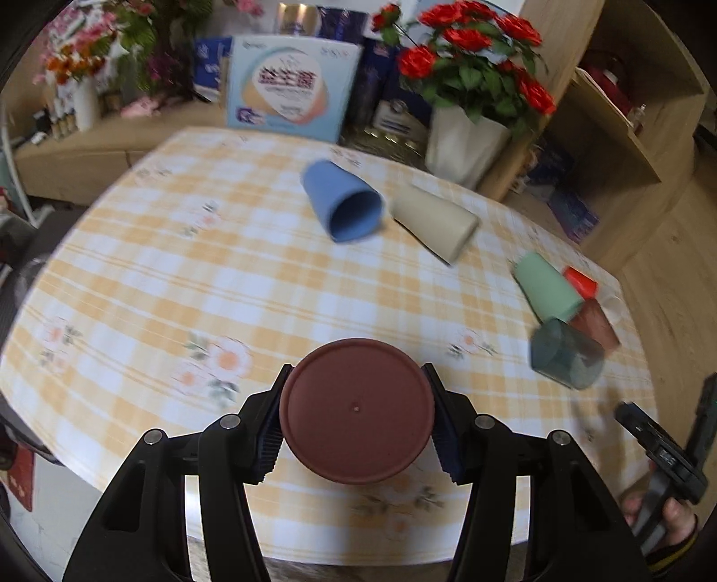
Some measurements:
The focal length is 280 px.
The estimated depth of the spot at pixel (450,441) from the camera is 0.074 m.
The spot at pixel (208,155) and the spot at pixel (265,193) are 0.164 m apart.
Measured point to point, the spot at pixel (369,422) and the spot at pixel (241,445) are 0.042 m apart.
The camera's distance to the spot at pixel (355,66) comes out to 0.396 m.
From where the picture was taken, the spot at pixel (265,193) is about 0.335 m away.
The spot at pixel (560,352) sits 0.233 m from the camera.
